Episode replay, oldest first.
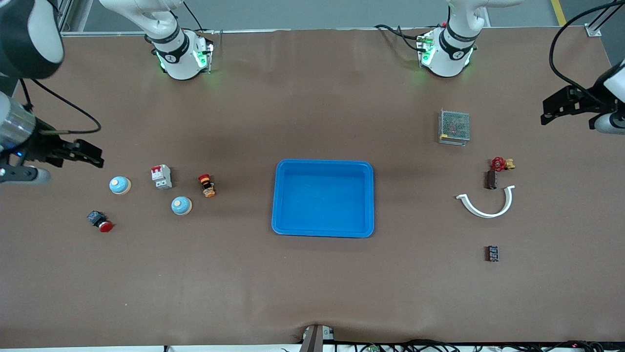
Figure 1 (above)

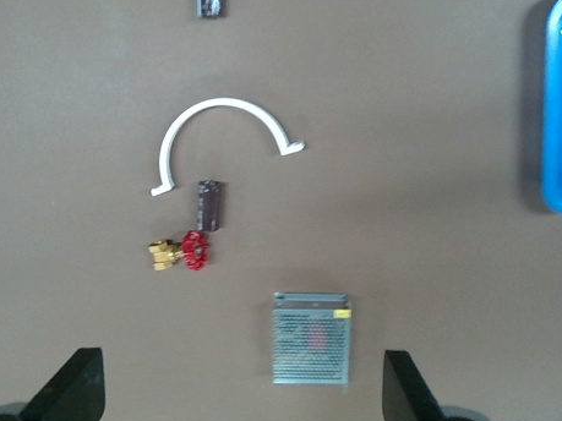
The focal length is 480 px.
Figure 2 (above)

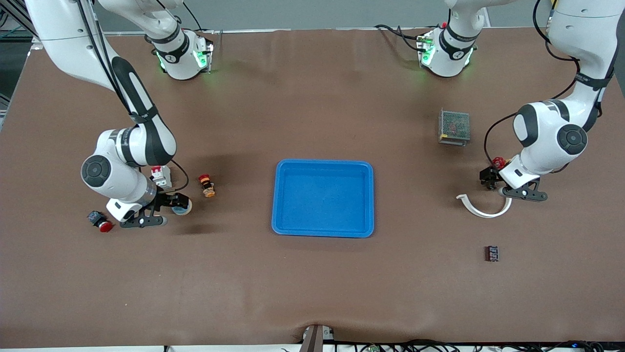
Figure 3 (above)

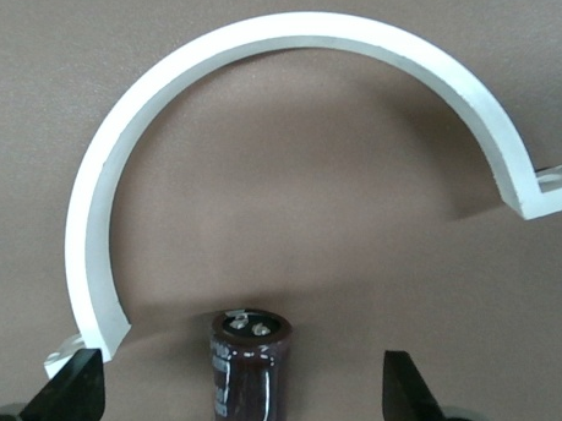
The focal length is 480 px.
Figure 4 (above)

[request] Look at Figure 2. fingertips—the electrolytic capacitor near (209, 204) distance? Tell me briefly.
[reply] 0.443 m from the fingertips.
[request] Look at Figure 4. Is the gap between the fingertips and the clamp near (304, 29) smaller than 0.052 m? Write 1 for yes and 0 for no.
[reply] 0
